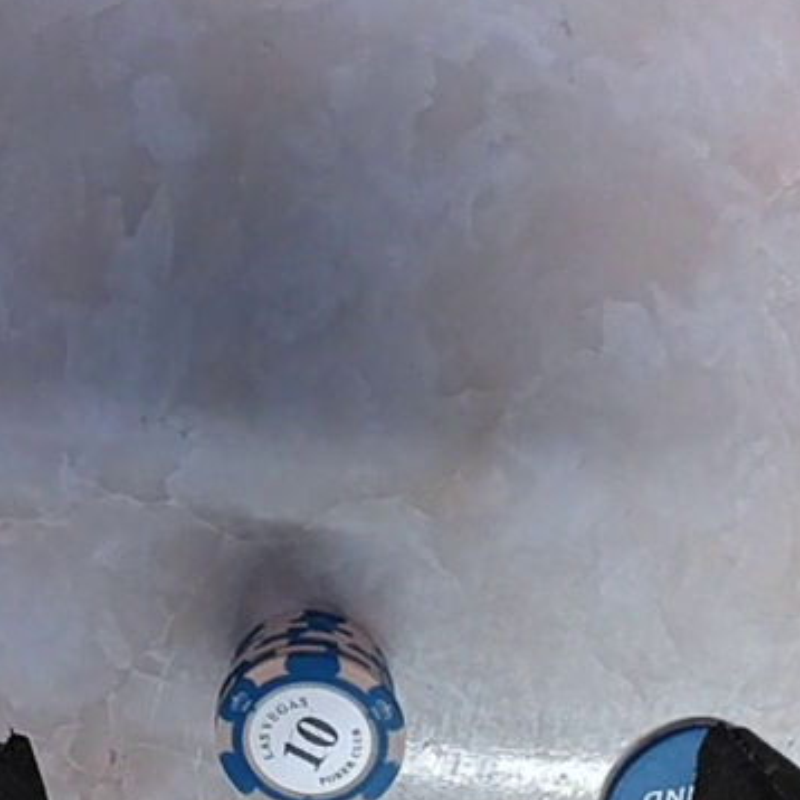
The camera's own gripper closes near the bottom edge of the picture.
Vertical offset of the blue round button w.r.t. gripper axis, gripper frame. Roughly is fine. Down: 3in.
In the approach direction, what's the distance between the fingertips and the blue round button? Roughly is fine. Approximately 2in.
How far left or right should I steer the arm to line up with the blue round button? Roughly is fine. Right: 3in.
